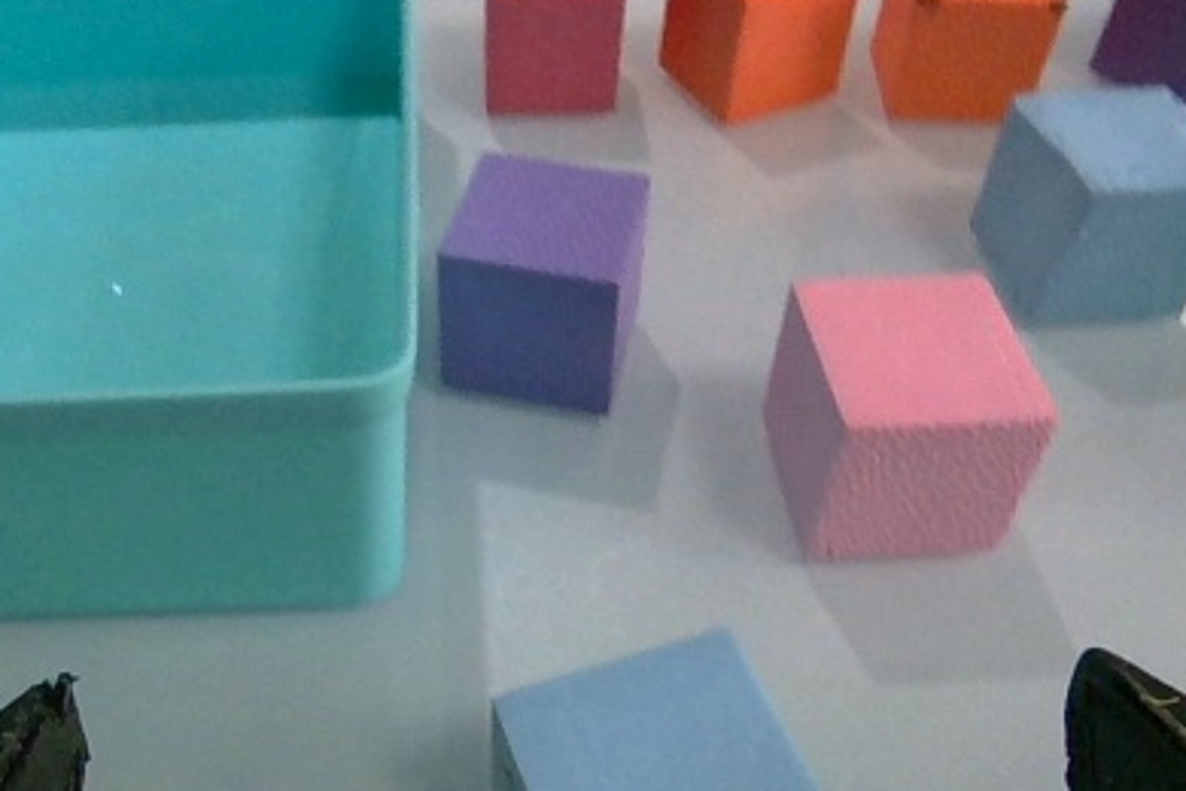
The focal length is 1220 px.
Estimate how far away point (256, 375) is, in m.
0.427
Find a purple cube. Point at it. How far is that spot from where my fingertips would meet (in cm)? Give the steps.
Where the fingertips would meet: at (538, 666), depth ~ 10.2 cm
Purple cube: at (542, 241), depth ~ 37.6 cm
Ahead = object depth - fingertip depth = 37.6 - 10.2 = 27.4 cm
Right of the fingertips ~ 2.5 cm
Down from the fingertips ~ -7.4 cm
Total distance = sqrt(ahead**2 + right**2 + down**2) = sqrt(27.4**2 + 2.5**2 + (-7.4)**2) = 28.5 cm
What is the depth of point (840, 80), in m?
0.538
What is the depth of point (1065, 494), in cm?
38.2
